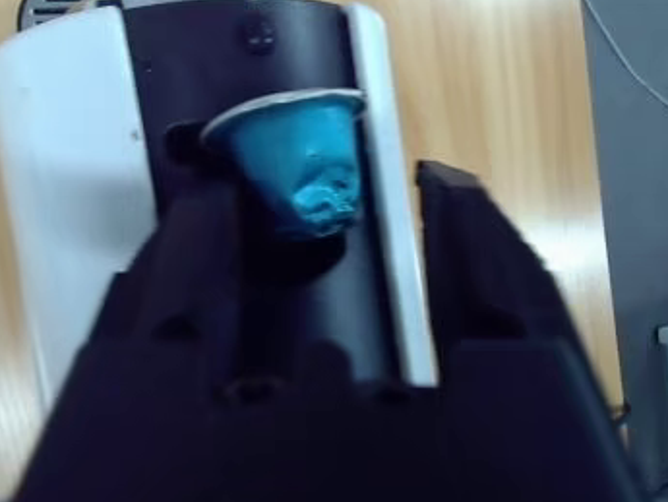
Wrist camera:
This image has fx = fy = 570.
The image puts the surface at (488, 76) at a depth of 42 centimeters.
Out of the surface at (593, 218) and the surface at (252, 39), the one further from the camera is the surface at (593, 218).
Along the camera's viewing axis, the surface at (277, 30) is 12 centimeters out.
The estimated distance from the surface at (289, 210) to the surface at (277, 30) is 4 centimeters.
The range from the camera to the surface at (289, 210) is 10 centimeters.
